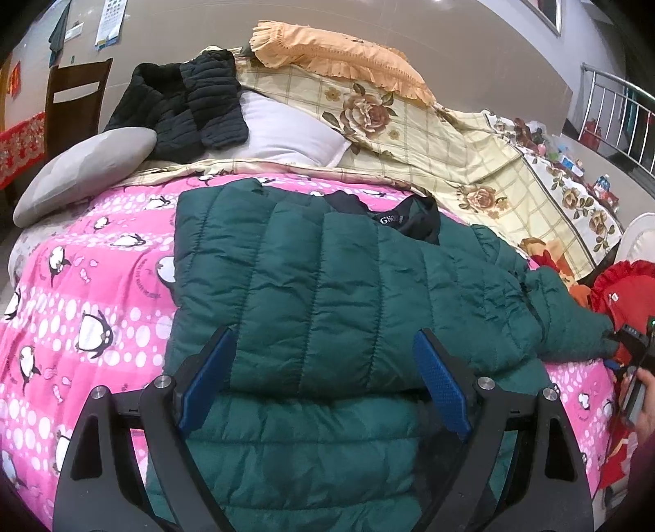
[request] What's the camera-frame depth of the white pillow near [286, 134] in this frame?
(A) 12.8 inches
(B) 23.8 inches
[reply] (B)
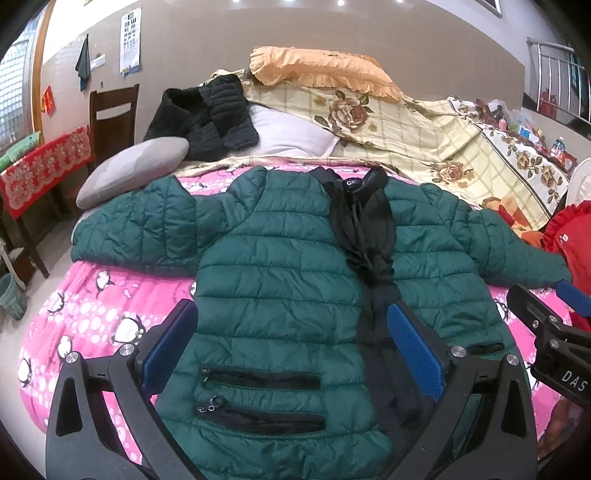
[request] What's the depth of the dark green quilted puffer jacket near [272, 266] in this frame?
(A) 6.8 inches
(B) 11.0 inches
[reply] (B)
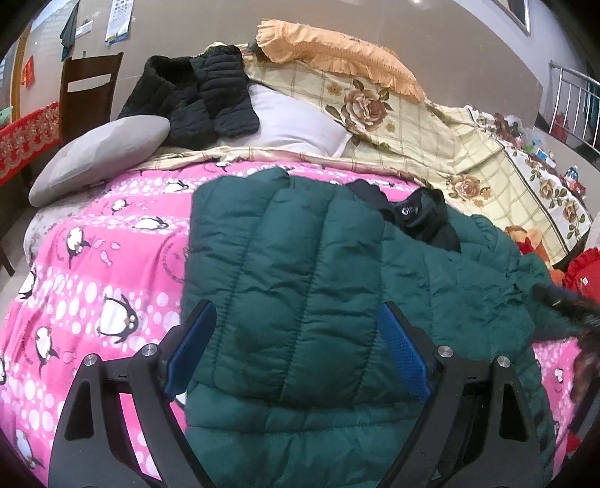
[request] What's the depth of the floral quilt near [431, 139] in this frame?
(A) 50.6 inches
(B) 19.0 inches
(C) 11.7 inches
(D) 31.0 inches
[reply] (D)
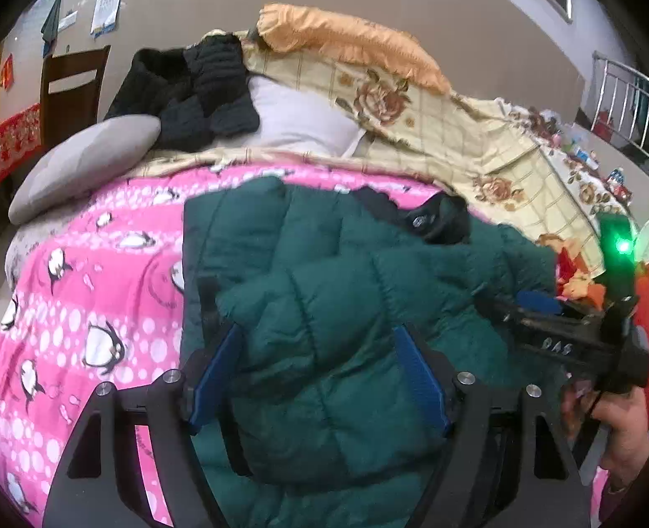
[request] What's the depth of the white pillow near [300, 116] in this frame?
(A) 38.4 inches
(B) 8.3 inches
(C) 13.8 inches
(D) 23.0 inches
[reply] (D)
